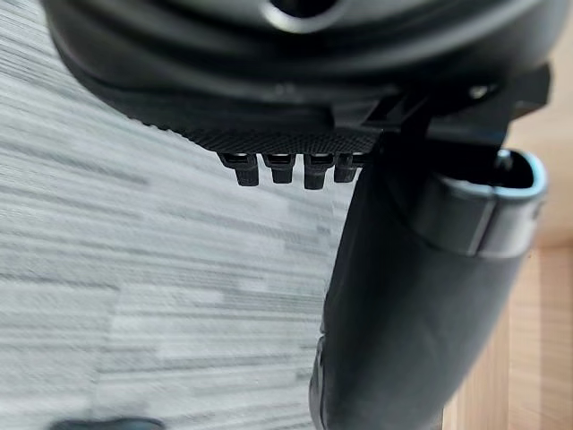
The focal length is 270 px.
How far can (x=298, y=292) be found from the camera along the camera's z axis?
2.321 ft

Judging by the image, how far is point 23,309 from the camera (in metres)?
0.42

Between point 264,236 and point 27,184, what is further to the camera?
point 264,236

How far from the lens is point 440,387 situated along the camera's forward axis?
0.06 meters

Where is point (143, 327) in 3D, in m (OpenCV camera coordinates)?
(-0.294, 0.188, 0.508)

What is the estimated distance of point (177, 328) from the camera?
0.54 m

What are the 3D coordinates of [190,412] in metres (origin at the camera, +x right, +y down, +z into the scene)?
(-0.220, 0.373, 0.542)

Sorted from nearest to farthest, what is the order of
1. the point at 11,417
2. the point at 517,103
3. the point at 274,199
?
the point at 517,103 → the point at 11,417 → the point at 274,199

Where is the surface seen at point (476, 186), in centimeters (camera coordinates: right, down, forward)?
(2.9, -0.7, 4.3)

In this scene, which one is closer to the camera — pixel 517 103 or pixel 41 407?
pixel 517 103

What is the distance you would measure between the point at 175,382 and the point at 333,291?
0.60 meters

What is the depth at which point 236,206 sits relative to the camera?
2.067 ft

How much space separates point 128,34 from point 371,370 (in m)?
0.08

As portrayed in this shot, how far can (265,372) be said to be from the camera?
64.0 centimetres

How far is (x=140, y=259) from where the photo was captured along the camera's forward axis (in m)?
0.51

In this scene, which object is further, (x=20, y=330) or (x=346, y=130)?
(x=20, y=330)

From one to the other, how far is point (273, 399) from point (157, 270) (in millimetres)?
412

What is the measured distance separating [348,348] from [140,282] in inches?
21.65

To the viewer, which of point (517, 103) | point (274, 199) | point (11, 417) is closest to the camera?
point (517, 103)

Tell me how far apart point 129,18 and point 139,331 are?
0.58 meters

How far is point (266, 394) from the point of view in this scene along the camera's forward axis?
63.8 cm

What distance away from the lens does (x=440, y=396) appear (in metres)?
0.06

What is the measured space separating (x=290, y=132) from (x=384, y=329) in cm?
4.8
